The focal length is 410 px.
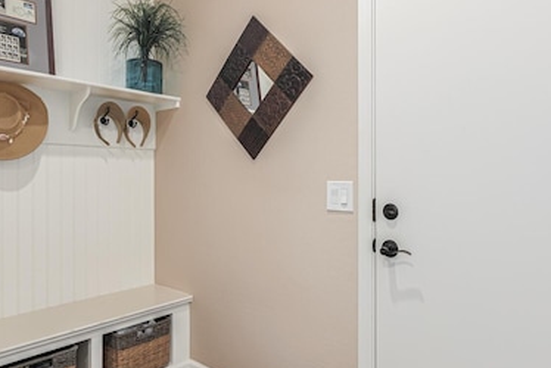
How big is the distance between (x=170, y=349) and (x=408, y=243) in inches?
60.8

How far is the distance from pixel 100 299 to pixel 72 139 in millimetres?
924

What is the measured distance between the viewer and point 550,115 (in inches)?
49.6

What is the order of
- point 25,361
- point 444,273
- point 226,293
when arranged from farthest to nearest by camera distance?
1. point 226,293
2. point 25,361
3. point 444,273

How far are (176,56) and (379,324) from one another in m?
1.90

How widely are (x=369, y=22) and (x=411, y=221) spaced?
80cm

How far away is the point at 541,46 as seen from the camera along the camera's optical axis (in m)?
1.27

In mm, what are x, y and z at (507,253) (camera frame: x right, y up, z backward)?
(761, -229, -1347)

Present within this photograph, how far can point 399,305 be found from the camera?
1.59 metres

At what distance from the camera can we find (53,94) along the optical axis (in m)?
2.22

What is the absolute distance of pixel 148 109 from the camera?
8.55 ft

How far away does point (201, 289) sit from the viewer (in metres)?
2.39

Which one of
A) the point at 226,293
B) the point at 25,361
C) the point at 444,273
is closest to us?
the point at 444,273

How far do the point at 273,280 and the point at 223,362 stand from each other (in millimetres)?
619

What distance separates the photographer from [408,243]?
1.56 m

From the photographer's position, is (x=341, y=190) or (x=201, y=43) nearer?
(x=341, y=190)

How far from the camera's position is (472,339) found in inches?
56.1

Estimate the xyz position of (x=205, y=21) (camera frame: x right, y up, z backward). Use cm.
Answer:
(-40, 93, -234)

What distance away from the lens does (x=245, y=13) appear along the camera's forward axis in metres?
2.12

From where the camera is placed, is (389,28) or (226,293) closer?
(389,28)

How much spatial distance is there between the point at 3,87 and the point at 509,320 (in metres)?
2.39

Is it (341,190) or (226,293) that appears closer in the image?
(341,190)

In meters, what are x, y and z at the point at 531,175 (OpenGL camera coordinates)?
(0.81, 0.03, -1.30)
